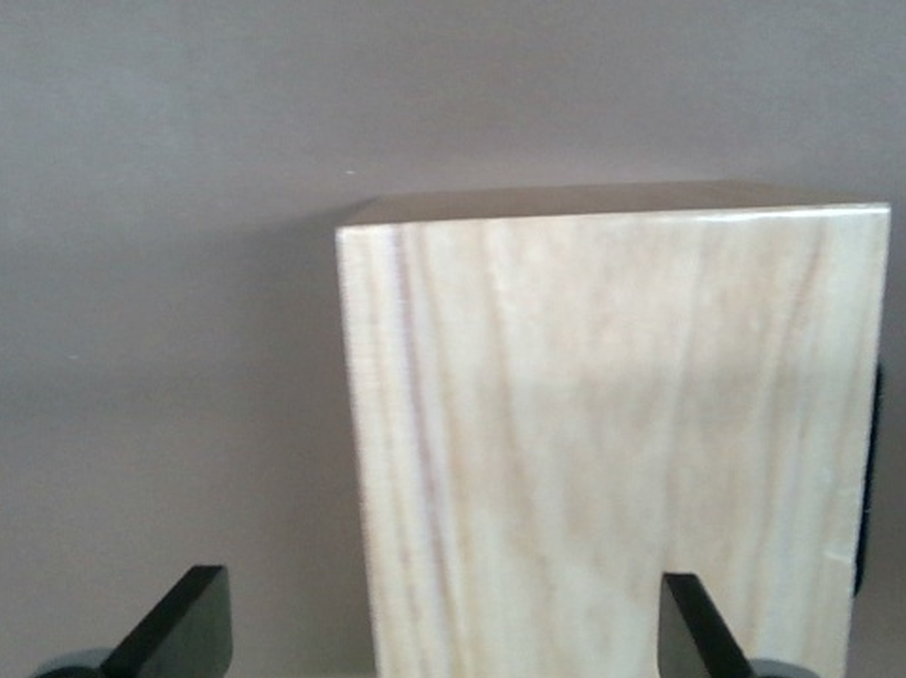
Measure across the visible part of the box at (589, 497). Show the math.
True span ≈ 25.9 cm
Endpoints: (363, 505), (864, 489)
Apparent span = √((864 - 363)² + (505 - 489)²) = 501 px
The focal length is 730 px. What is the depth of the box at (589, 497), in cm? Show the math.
Distance from the camera = focal length × true span / apparent span = 730 × 25.9 / 501 = 37.7 cm
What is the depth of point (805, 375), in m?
0.360
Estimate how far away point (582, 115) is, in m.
0.526
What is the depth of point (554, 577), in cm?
38.3
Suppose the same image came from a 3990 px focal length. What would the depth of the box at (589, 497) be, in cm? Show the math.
Distance from the camera = focal length × true span / apparent span = 3990 × 25.9 / 501 = 206.3 cm
